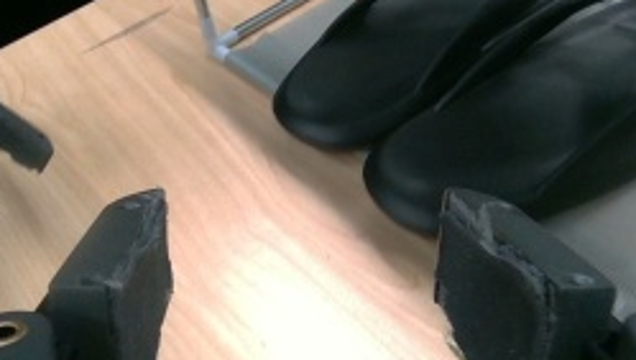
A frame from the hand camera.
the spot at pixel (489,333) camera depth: 0.086 m
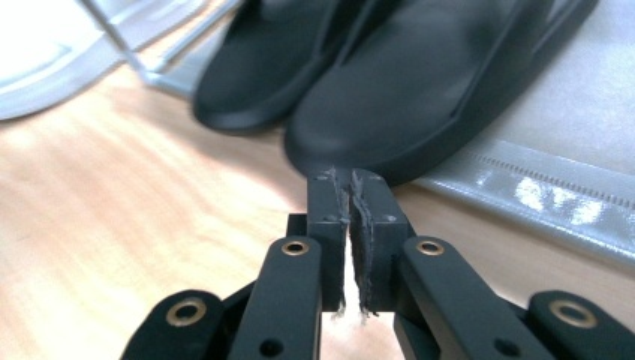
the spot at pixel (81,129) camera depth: 0.286 m
